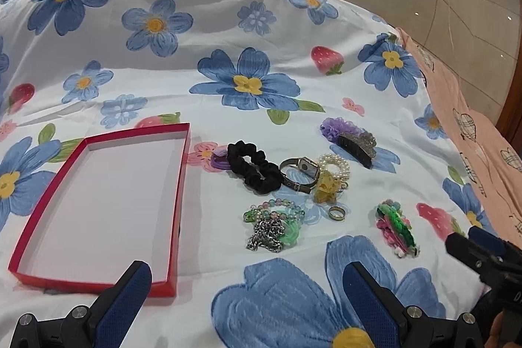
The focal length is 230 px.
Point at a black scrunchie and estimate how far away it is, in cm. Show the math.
Position in the image: (238, 150)
Edges: (230, 144), (276, 189)
Size in the image = √((276 − 230)² + (189 − 144)²) = 64 px
Physical size ≈ 8.8 cm
Distance = focal length × physical size ÷ size in the image = 230 × 8.8 ÷ 64 = 31.6 cm
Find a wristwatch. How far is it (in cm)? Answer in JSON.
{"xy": [306, 166], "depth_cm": 33.6}
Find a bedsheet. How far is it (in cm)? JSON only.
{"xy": [258, 337], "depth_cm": 15.6}
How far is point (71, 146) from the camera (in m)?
0.335
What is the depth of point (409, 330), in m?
0.054
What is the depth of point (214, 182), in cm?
30.3
